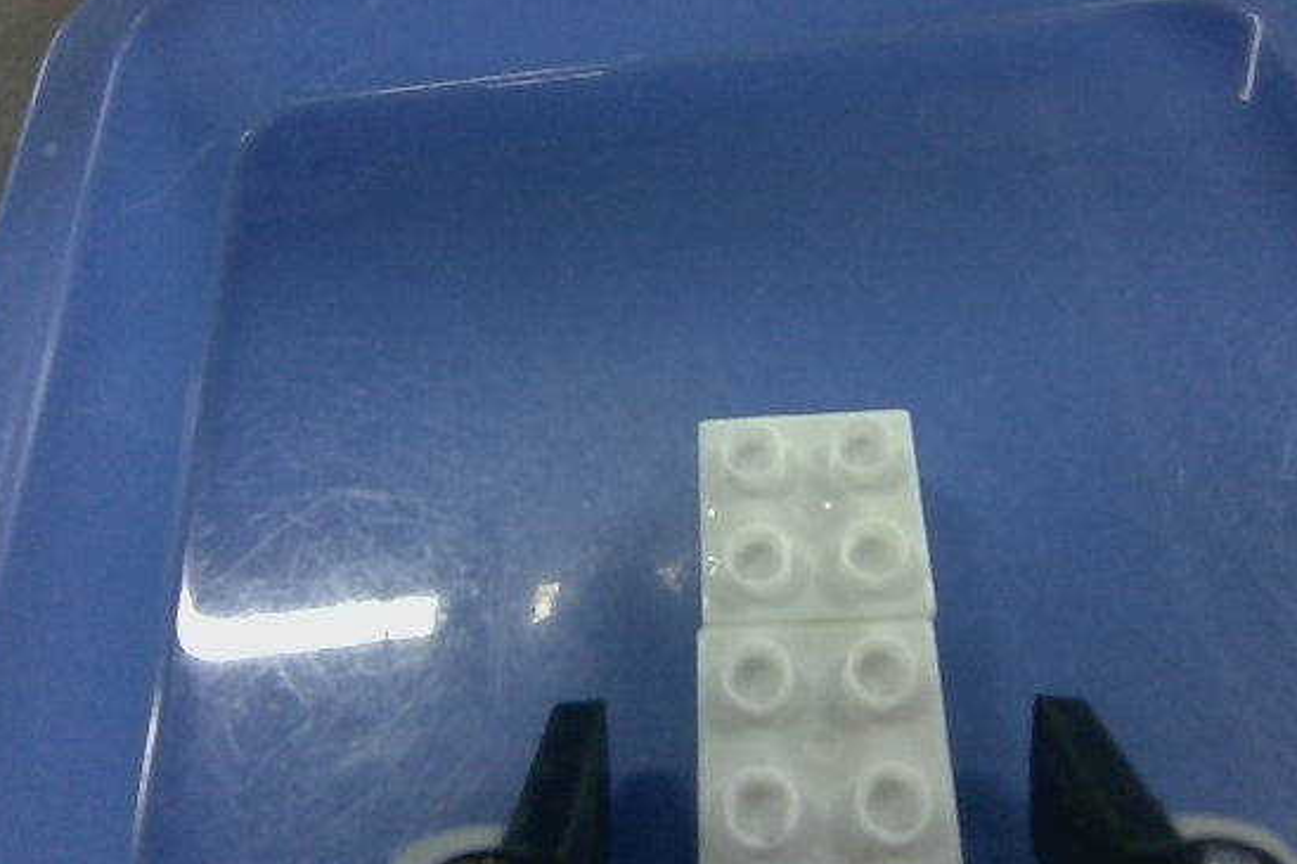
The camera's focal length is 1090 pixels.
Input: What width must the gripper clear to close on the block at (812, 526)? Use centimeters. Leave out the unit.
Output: 3
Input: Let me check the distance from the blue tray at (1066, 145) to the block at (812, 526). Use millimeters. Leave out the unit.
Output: 106
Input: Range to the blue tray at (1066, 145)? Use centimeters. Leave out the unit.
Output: 22
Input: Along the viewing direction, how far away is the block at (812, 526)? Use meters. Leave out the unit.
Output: 0.16
